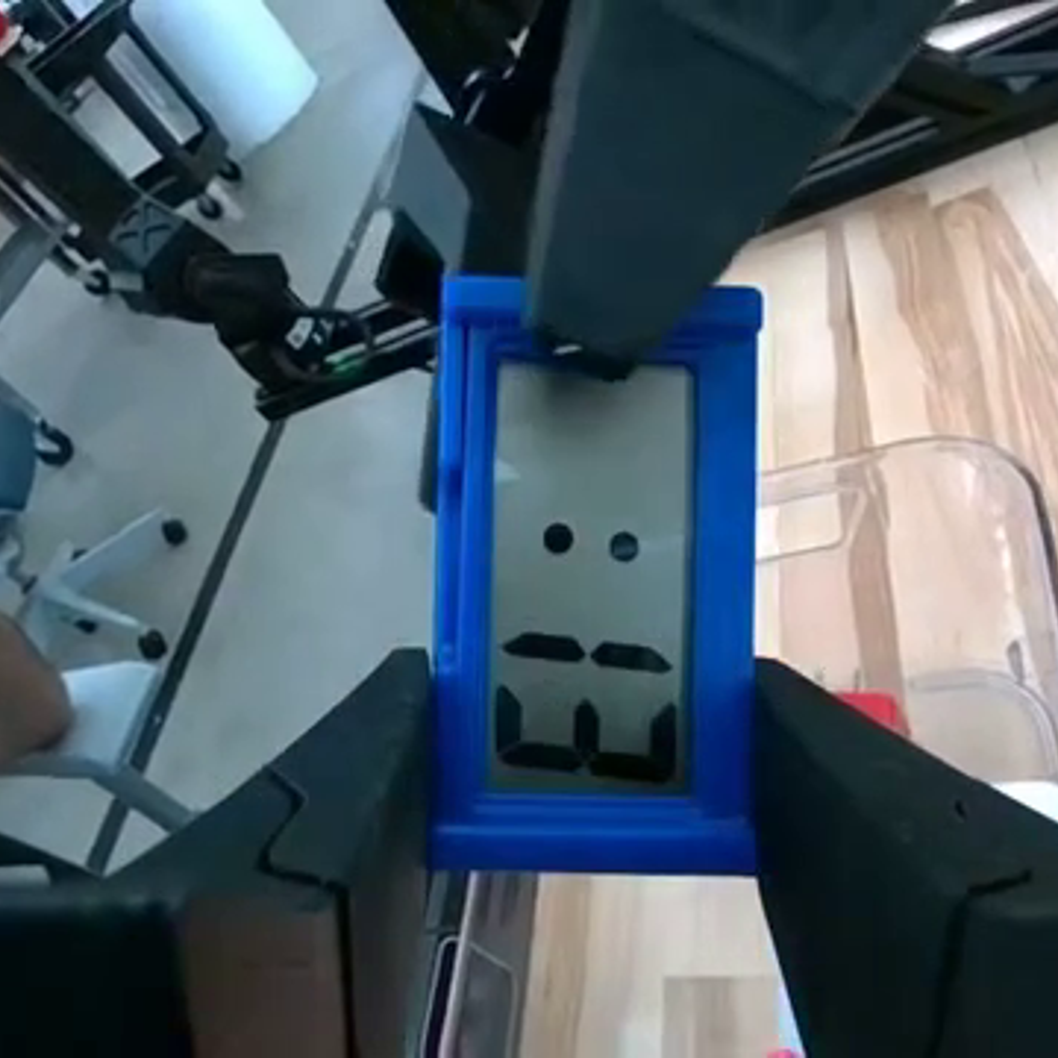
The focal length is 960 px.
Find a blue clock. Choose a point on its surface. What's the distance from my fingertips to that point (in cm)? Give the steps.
Where the fingertips would meet: pixel (590, 699), depth ≈ 10.9 cm
Blue clock: pixel (598, 471), depth ≈ 10.2 cm
Forward = object depth - fingertip depth = 10.2 - 10.9 = -0.7 cm
Right of the fingertips ≈ 0.0 cm
Down from the fingertips ≈ -2.5 cm
Total distance = √(forward² + right² + down²) = √((-0.7)² + 0.0² + (-2.5)²) = 2.6 cm
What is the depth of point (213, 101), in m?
4.190
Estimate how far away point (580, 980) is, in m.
0.334
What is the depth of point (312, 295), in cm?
316.7
